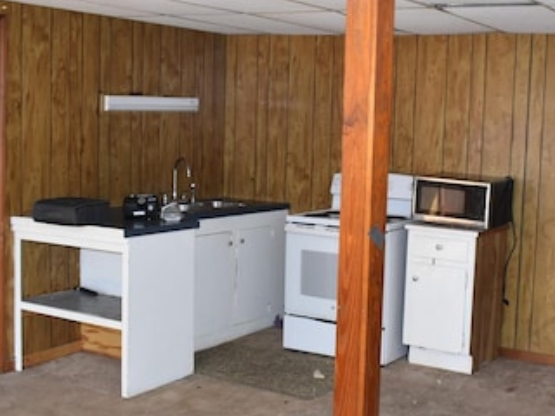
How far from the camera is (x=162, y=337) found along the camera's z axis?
502cm

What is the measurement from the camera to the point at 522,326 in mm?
5704

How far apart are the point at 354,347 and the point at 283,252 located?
368cm

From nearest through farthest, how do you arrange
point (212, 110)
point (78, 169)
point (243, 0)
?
point (243, 0)
point (78, 169)
point (212, 110)

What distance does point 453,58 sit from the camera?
5.85 meters

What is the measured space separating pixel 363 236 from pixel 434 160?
3493mm

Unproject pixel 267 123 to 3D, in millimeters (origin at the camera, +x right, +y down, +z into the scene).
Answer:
(-68, -643, 6770)

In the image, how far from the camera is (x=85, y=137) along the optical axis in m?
5.68

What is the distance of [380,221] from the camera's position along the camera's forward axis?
106 inches

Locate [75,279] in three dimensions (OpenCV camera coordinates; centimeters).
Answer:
(-126, 45, 571)

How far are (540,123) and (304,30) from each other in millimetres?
1753

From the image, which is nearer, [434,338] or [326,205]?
[434,338]

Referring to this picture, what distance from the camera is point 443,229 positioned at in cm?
532

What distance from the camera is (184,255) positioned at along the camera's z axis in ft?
16.8

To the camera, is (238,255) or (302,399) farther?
(238,255)

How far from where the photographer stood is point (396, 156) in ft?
20.3

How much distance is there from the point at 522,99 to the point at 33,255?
3.20 metres

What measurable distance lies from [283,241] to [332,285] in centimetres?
88

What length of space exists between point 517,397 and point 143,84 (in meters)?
3.19

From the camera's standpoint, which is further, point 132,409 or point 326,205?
point 326,205

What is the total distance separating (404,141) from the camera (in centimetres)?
613

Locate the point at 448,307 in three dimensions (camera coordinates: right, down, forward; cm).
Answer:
(105, 61, 532)

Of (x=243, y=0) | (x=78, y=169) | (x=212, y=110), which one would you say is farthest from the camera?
(x=212, y=110)
